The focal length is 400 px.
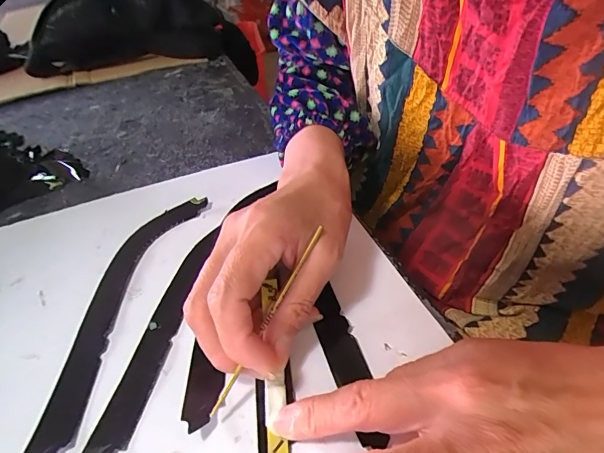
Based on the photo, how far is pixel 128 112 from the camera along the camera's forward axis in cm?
48.3

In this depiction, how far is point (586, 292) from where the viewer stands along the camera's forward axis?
28.9 centimetres

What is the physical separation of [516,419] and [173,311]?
0.191 m

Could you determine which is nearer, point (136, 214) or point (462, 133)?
point (462, 133)

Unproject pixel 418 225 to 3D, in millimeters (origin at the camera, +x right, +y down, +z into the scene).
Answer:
(110, -1, 365)

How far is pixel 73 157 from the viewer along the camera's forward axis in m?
0.388

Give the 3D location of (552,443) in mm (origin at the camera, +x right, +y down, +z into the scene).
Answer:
(86, 75, 133)

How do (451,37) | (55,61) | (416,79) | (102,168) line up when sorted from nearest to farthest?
(451,37) < (416,79) < (102,168) < (55,61)

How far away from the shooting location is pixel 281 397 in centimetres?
19.5

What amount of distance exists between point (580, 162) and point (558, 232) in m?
0.059

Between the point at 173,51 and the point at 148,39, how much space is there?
0.142 feet

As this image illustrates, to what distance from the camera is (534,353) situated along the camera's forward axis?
16.0 cm

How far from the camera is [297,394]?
199 mm

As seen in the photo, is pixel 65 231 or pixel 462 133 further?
pixel 65 231

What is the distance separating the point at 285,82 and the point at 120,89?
0.954ft

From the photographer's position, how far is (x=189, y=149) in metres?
0.402

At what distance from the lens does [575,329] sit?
323mm

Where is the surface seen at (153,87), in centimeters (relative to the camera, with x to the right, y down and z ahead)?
(-19.4, -18.2, 52.5)

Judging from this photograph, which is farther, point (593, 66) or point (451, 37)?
point (451, 37)

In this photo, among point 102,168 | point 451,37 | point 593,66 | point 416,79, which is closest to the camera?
point 593,66

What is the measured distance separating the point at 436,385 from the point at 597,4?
0.577 feet

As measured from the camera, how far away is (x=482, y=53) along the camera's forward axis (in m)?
0.217

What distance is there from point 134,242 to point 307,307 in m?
0.160
